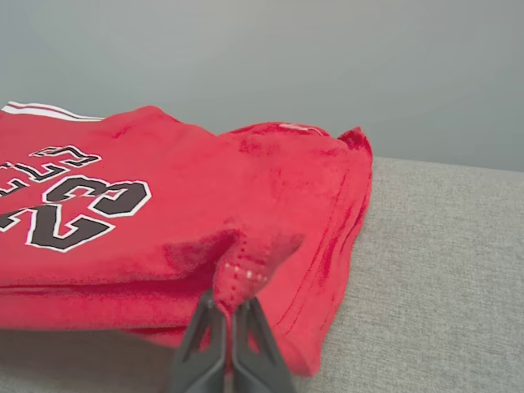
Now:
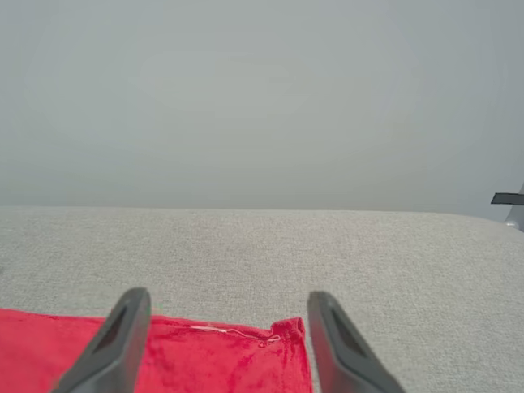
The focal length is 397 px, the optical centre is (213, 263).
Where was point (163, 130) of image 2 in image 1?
[286, 33]
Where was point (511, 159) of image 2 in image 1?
out of view
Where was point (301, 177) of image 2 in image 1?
[477, 114]
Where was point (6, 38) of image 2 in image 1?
out of view
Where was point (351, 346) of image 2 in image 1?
on the gripper
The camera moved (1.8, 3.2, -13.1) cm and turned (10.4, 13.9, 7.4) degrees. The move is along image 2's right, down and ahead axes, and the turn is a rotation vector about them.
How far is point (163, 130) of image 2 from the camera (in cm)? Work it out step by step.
Match in image 1: (286, 33)
Lens distortion: small
Corrected for the turn = (286, 33) rotated by (-10.4, -13.9, -7.4) degrees = (164, 121)
Shift in y = 121 - 130 = -9 px, too small to triangulate
Estimated depth ≈ 63.4 cm
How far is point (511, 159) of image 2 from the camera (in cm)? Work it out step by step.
Match in image 1: out of view, so can't triangulate
Estimated depth ≈ 59.6 cm
